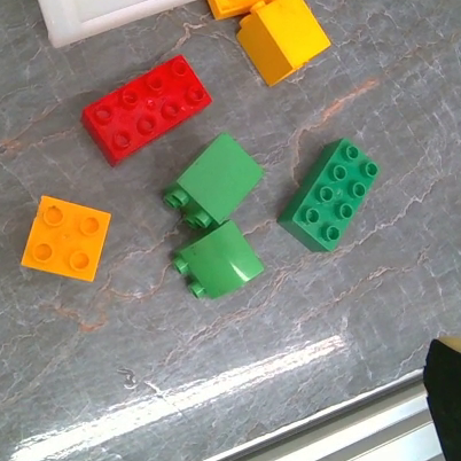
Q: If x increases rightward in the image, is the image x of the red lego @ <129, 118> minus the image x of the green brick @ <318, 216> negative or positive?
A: Negative.
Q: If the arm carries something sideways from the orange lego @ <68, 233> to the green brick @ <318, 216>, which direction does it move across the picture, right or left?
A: Right.
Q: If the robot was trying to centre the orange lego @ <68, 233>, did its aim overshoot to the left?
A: No.
